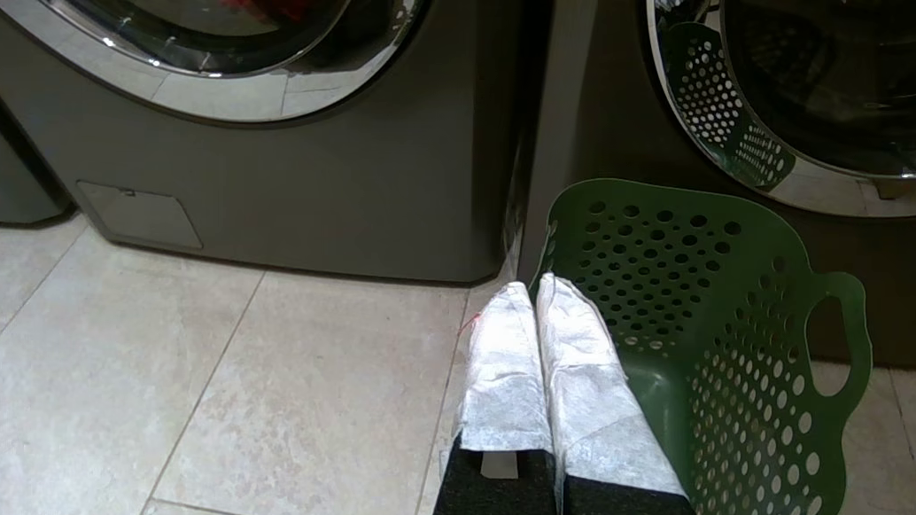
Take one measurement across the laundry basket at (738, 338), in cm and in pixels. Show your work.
Real span ~ 36.4 cm
Edges: (639, 183), (842, 500)
Span in pixels = sqrt((842 - 639)**2 + (500 - 183)**2) = 376 px
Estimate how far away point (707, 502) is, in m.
0.690
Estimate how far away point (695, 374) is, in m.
0.812
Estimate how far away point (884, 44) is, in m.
0.504
